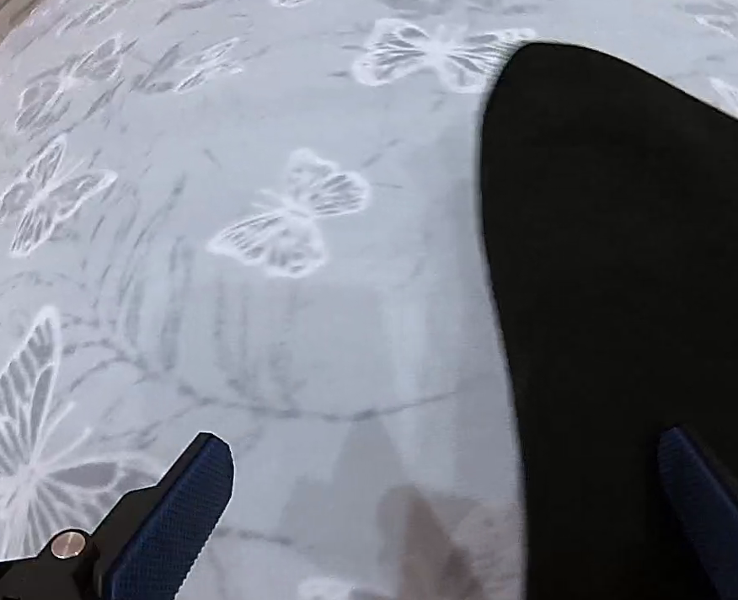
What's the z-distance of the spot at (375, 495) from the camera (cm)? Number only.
15.9
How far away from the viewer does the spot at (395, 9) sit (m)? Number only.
0.346
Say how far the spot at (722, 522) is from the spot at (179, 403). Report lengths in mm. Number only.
183
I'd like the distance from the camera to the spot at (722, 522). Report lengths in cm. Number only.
7.3
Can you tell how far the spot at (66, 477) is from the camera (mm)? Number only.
181
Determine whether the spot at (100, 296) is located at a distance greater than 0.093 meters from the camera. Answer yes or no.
Yes
